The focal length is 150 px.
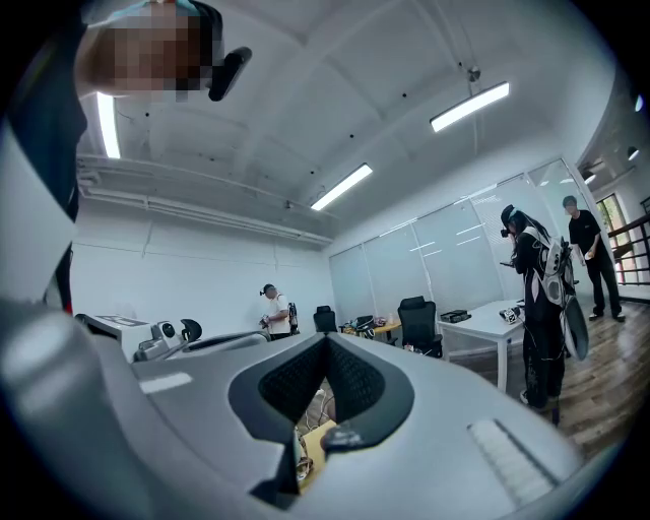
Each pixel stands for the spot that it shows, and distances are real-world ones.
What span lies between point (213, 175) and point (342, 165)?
99.36 inches

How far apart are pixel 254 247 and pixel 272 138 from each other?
81.25 inches

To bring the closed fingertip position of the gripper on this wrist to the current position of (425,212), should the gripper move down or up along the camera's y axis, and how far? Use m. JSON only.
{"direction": "up", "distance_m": 0.794}

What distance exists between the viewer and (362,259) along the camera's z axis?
3228 millimetres

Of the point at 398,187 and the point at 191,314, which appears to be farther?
the point at 398,187

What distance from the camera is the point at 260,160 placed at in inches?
94.09

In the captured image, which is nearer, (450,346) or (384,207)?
(450,346)

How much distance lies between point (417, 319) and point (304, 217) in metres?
3.343

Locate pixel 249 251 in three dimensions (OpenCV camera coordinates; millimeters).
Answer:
(-1589, -91, 2895)

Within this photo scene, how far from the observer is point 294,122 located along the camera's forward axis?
183.1cm

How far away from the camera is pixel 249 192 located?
109.59 inches

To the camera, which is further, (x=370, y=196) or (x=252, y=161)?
(x=370, y=196)

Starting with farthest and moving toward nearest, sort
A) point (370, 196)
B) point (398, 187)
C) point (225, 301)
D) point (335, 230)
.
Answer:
point (335, 230), point (370, 196), point (398, 187), point (225, 301)

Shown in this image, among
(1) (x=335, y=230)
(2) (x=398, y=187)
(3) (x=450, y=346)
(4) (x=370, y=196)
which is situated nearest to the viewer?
(3) (x=450, y=346)

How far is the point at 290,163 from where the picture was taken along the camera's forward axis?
2.566m

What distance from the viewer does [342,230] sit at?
370.3 cm

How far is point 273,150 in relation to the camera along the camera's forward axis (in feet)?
7.368

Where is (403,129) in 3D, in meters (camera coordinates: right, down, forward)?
(1.211, -2.018, 1.874)

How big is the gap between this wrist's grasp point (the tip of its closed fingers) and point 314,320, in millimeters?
3526

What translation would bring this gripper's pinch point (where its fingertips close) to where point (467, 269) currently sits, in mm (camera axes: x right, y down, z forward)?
(2071, 151, 1679)

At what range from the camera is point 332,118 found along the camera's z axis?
183.6 centimetres

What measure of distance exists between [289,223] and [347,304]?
233.4 centimetres

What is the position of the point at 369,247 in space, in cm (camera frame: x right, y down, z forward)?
(86.4, -17.9, 311.7)

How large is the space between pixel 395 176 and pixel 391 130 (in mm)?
996

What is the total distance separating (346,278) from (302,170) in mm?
2530

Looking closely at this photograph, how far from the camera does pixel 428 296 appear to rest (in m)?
2.186

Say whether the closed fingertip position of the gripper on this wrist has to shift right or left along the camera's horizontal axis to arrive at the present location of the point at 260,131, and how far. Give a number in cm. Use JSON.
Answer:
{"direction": "left", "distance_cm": 102.9}
